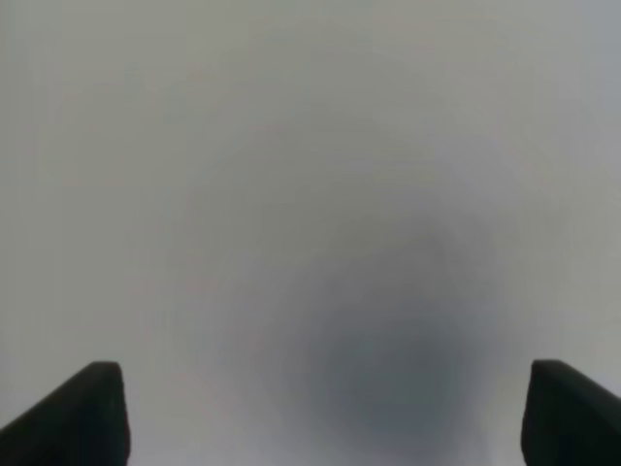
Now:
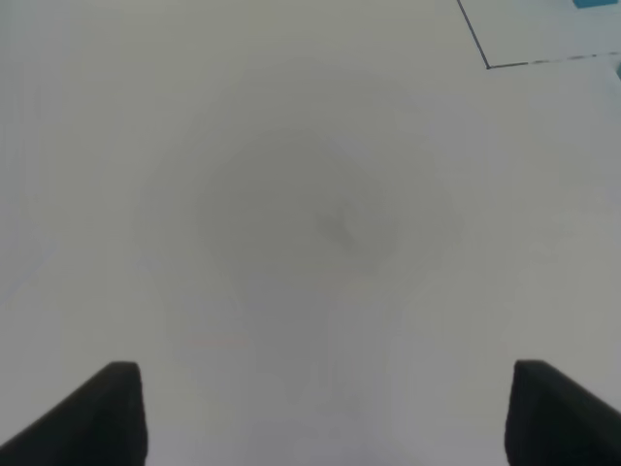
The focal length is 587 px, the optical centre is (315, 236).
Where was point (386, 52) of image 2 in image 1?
out of view
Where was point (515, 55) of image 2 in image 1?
out of view
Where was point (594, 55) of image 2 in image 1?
out of view
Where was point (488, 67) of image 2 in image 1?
out of view
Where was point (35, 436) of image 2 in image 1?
on the gripper
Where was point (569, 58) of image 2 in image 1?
out of view
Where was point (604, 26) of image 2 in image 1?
out of view
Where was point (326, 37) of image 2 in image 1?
out of view
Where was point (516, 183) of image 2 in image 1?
out of view
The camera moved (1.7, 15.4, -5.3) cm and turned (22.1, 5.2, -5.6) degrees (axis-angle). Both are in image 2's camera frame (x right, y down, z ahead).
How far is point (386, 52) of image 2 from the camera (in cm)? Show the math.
Match in image 1: out of view, so can't triangulate
Estimated depth ≈ 53.5 cm
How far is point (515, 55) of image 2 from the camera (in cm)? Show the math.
Match in image 1: out of view, so can't triangulate
Estimated depth ≈ 53.5 cm
